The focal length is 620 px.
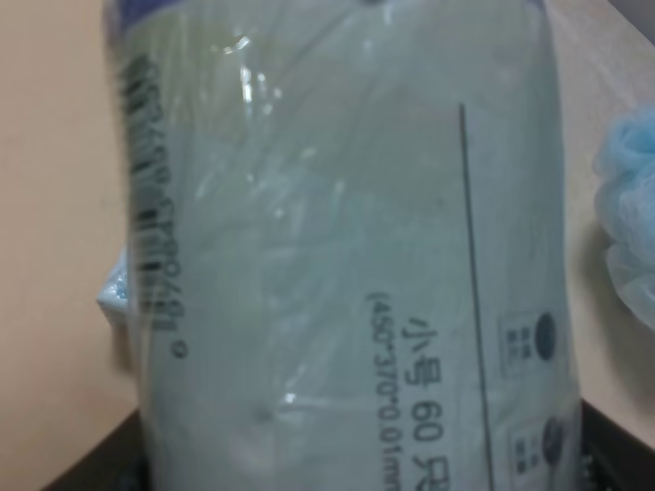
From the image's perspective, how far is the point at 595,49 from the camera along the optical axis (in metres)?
0.467

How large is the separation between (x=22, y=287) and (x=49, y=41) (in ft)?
0.603

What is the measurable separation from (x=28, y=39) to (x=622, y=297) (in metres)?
0.408

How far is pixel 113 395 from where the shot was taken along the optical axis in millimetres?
329

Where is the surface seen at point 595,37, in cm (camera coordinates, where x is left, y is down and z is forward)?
(-20.0, -15.8, 47.4)

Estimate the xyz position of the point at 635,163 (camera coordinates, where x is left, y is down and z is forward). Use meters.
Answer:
(-0.146, -0.040, 0.301)

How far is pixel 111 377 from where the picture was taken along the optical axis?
0.333m

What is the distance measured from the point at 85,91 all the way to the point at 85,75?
0.045 ft

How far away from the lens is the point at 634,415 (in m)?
0.365

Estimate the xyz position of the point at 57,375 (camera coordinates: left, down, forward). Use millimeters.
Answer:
(142, 68, 330)

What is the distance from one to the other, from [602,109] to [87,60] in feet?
1.168

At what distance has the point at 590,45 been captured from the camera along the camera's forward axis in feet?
1.538

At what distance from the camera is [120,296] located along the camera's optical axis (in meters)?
0.309

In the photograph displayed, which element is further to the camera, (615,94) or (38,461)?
(615,94)

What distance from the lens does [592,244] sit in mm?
395

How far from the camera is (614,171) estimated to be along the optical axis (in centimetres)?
31.1

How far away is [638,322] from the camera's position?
0.395 meters

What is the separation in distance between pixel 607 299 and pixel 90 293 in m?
0.313

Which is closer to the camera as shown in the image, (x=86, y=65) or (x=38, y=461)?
(x=38, y=461)

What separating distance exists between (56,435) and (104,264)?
0.317 feet

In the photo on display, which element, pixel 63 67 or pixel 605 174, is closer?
pixel 605 174
